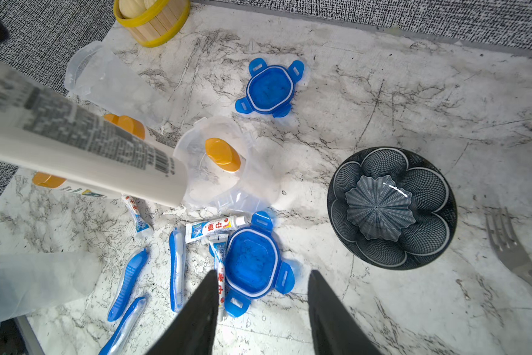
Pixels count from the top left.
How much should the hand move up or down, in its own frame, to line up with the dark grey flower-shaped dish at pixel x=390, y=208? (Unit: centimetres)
You'd move 6.2 centimetres down.

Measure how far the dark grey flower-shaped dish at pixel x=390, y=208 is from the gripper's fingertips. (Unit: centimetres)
21.2 centimetres in a straight line.

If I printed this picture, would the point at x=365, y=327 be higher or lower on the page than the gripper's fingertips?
In the picture, the point at x=365, y=327 appears lower than the gripper's fingertips.

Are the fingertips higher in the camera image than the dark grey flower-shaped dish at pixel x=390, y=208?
No.

